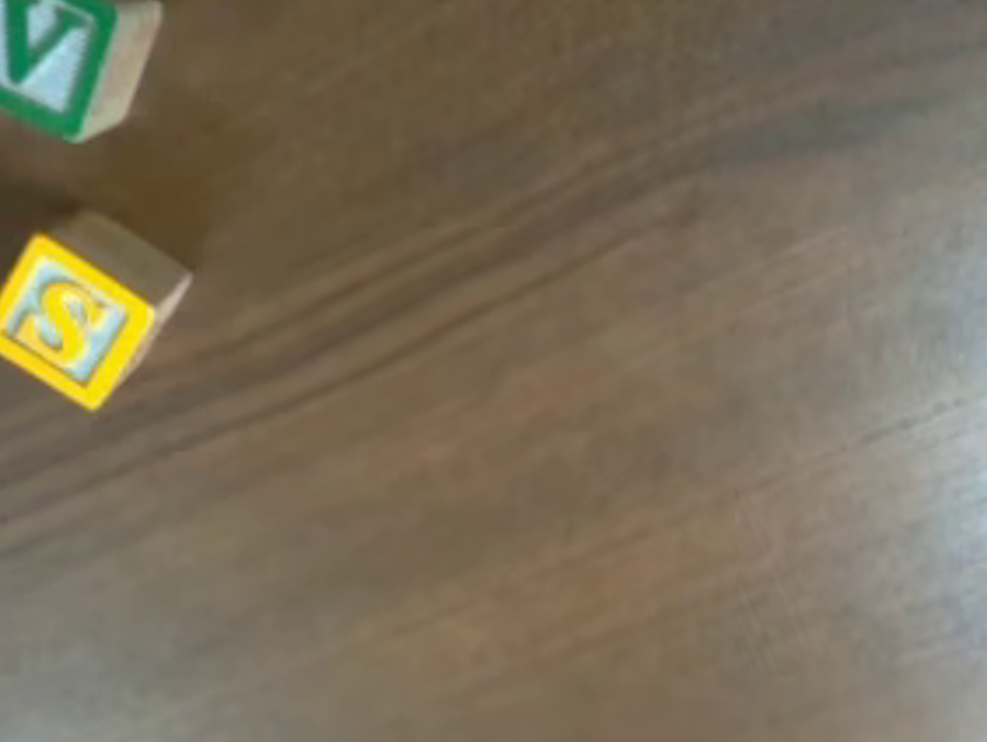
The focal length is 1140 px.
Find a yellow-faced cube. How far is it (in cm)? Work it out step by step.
Location: (96, 288)
Edge pixels: (36, 374), (127, 237)
Size in pixels = √((127 − 36)² + (374 − 237)²) = 164 px
True size ≈ 3.8 cm
Depth = focal length × true size / size in pixels = 1140 × 3.8 / 164 = 26.4 cm
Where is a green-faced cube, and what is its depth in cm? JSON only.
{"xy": [57, 26], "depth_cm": 22.8}
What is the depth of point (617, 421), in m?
0.29
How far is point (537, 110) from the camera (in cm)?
26.2
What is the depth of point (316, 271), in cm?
27.8
